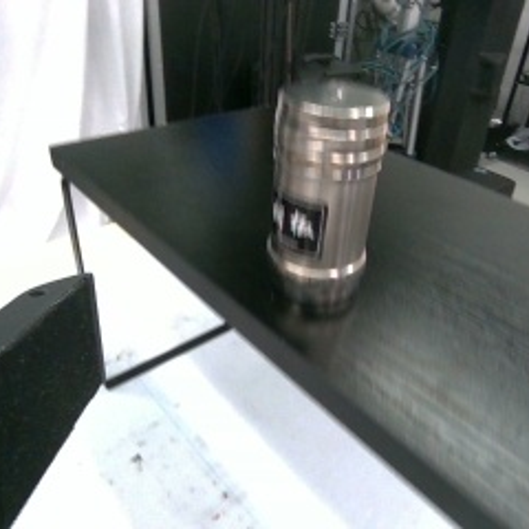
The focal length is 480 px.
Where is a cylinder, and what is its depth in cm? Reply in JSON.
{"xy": [329, 203], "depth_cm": 17.2}
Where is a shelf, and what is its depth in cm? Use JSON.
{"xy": [474, 364], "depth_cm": 17.4}
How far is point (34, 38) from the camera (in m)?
1.496
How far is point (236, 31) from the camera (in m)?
1.958
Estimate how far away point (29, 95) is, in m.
1.562
